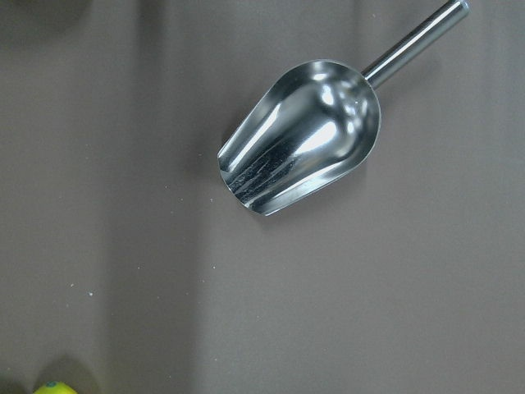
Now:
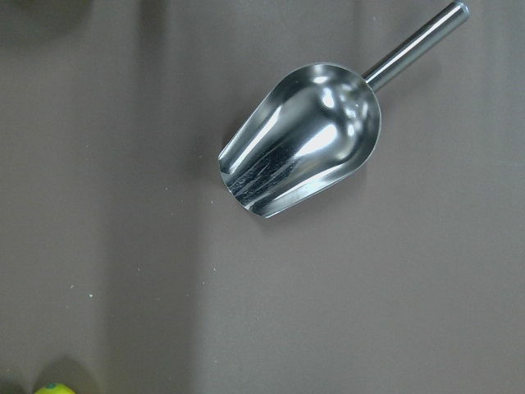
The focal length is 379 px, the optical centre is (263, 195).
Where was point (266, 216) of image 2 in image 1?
[265, 214]
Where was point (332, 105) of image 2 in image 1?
[332, 102]
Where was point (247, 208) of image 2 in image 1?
[246, 206]
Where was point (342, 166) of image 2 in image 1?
[342, 163]
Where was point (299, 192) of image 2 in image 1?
[299, 190]
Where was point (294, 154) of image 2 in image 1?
[293, 152]
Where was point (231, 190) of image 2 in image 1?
[231, 188]
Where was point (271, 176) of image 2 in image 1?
[271, 173]
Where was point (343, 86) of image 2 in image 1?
[342, 83]
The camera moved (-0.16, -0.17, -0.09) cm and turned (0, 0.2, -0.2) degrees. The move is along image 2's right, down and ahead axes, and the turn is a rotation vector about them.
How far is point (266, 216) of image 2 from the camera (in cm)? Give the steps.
Match in image 1: (265, 214)
Lens distortion: small
Corrected for the turn = (265, 214) rotated by (0, -0.2, 0.2) degrees = (264, 214)
Disparity in x = 264 - 266 = -2 px, too small to triangulate
Estimated depth ≈ 33.9 cm
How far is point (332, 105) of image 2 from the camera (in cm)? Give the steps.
Match in image 1: (332, 102)
Lens distortion: small
Corrected for the turn = (332, 102) rotated by (0, -0.2, 0.2) degrees = (331, 102)
Disparity in y = 102 - 105 = -3 px, too small to triangulate
Estimated depth ≈ 32.2 cm
